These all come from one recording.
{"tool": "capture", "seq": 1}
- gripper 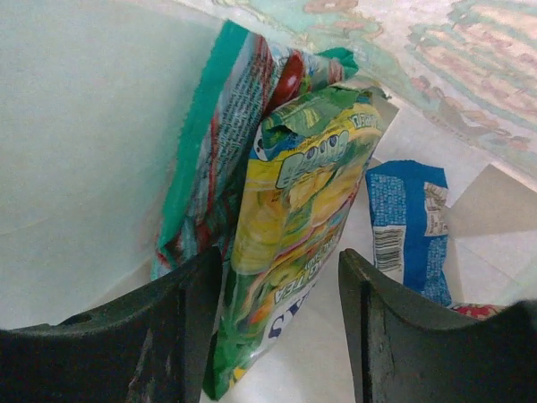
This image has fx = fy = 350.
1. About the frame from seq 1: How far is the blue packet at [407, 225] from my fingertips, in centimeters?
The gap is 11.2 centimeters.
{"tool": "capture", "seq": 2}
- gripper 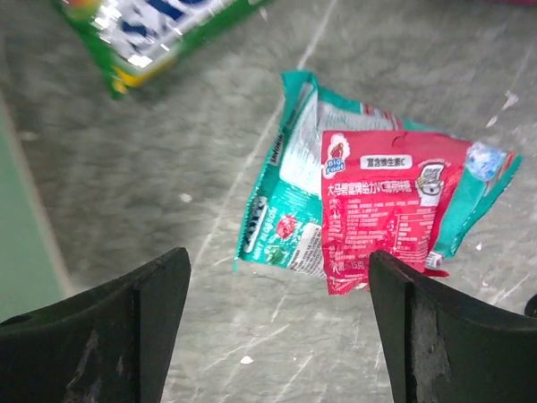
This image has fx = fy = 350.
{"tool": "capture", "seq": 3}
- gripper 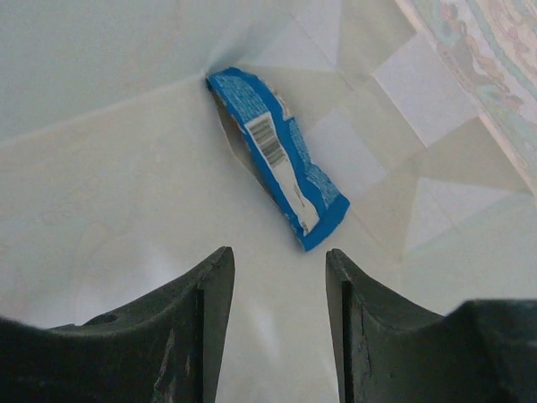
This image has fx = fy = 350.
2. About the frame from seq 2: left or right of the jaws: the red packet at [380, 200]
Right, I think.
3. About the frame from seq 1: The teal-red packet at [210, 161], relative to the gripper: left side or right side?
The answer is left.
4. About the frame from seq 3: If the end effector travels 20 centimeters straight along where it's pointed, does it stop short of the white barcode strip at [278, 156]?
nope
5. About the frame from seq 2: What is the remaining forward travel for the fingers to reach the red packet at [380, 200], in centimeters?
Roughly 5.1 centimeters ahead of the tips.
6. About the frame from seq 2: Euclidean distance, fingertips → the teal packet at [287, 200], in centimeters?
The fingertips are 7.3 centimeters from the teal packet at [287, 200].
